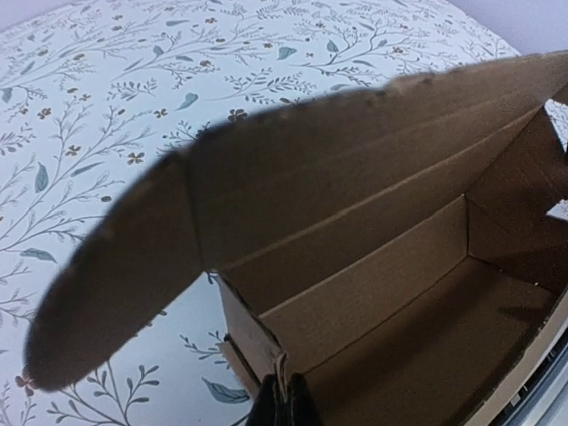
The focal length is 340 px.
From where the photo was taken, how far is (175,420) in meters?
0.15

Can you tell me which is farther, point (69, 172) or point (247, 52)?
point (247, 52)

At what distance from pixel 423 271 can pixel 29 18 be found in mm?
671

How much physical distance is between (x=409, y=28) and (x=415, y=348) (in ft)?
1.48

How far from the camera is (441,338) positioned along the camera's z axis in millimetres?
173

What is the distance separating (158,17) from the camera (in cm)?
39.1

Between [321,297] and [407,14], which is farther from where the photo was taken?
[407,14]

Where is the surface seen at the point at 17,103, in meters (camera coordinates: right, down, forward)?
(-0.290, -0.119, 0.282)

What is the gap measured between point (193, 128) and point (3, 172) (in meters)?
0.18

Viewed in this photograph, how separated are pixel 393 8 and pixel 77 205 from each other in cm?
53.6

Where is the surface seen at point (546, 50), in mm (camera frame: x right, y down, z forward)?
(487, -302, 457)

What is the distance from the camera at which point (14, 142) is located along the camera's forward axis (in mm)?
251

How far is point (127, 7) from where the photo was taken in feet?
1.35

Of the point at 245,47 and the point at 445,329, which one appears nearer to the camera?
the point at 445,329

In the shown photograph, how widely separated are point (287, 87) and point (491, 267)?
0.777 ft

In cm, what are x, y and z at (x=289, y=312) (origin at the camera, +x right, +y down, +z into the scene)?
(0.3, 4.5, 15.1)

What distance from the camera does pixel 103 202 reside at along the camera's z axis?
8.82 inches

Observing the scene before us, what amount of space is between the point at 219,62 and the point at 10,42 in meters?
0.37

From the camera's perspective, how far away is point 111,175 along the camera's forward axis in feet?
0.78

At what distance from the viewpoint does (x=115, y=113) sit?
0.908 feet

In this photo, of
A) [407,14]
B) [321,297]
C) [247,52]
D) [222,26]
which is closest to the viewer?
[321,297]

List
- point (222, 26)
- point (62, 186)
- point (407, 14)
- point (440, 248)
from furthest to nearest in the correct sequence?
point (407, 14), point (222, 26), point (62, 186), point (440, 248)

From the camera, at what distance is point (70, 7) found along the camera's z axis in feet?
1.39
